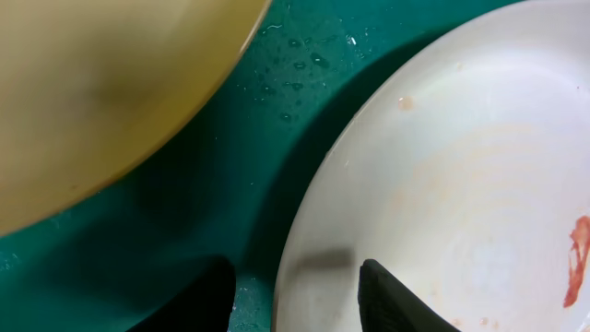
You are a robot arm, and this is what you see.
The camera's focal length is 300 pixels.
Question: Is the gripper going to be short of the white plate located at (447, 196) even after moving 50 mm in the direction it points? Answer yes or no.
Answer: No

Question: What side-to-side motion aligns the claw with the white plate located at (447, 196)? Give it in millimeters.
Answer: 58 mm to the right

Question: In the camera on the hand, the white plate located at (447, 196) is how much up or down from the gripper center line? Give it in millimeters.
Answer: 13 mm up

